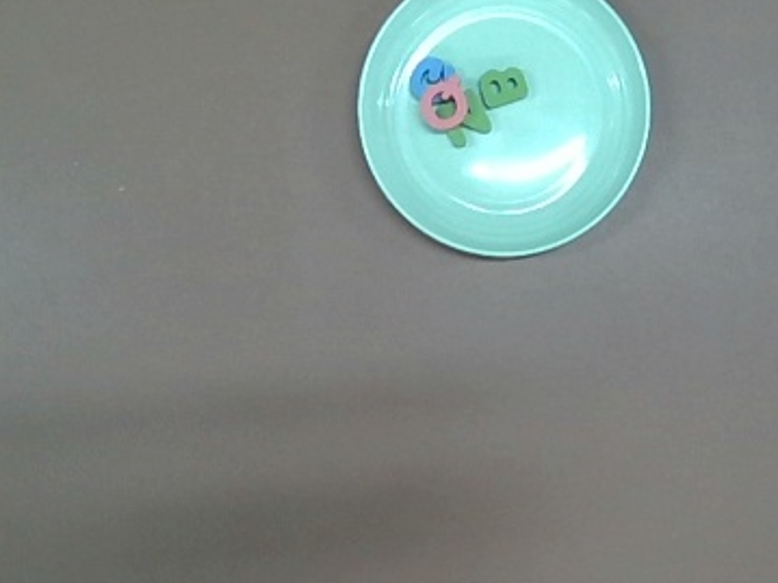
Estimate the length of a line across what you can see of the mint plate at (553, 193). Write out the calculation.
Real size ≈ 20.0 cm
Edge pixels: (356, 110), (651, 110)
Apparent size = 651 − 356 = 295 px
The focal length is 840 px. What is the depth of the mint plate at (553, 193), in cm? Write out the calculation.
Distance from the camera = focal length × real size / apparent size = 840 × 20.0 / 295 = 56.9 cm
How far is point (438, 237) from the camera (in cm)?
57.9
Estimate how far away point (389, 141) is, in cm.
58.0
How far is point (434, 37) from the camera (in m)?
0.578
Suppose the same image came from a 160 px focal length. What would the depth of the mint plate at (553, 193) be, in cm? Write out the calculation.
Distance from the camera = focal length × real size / apparent size = 160 × 20.0 / 295 = 10.8 cm
